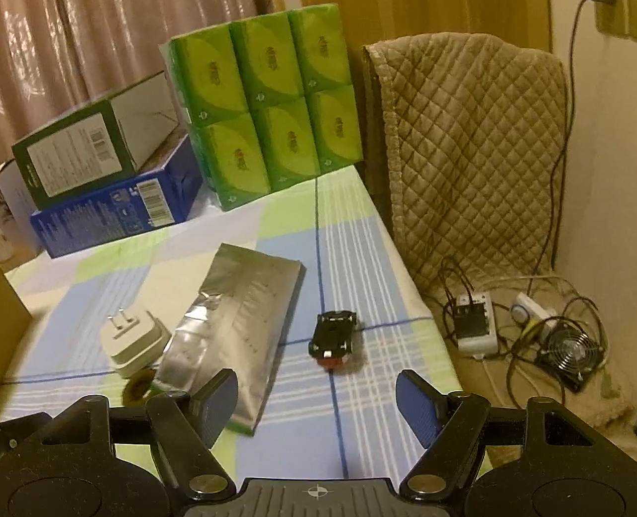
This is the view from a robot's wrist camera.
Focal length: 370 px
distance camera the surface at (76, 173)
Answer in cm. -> About 45.3 cm.
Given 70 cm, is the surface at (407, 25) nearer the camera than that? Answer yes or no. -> Yes.
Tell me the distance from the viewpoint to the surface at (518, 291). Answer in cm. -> About 71.3 cm.
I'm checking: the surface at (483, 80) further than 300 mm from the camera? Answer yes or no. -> Yes.
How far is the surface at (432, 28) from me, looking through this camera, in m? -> About 0.547 m.
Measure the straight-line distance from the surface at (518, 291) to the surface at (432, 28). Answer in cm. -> About 55.3 cm.
